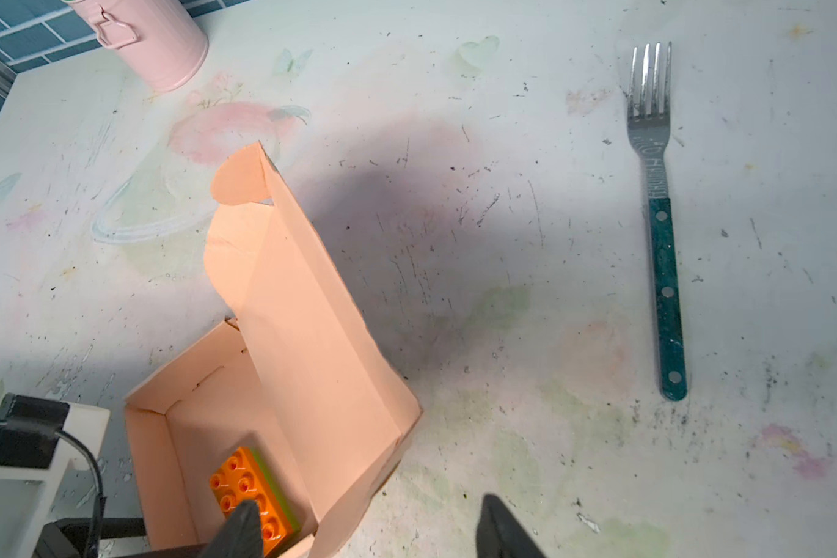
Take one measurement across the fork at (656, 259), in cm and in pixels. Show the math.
Physical size ≈ 23.6 cm
Endpoints: (647, 44), (663, 395)
Apparent size = sqrt((663 - 647)^2 + (395 - 44)^2) = 351 px
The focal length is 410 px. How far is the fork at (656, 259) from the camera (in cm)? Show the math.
Depth = focal length * physical size / apparent size = 410 * 23.6 / 351 = 27.6 cm
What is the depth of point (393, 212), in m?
0.339
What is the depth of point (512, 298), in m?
0.283
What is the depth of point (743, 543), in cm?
20.4
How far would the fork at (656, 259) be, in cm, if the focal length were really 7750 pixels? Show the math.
Depth = focal length * physical size / apparent size = 7750 * 23.6 / 351 = 521.1 cm
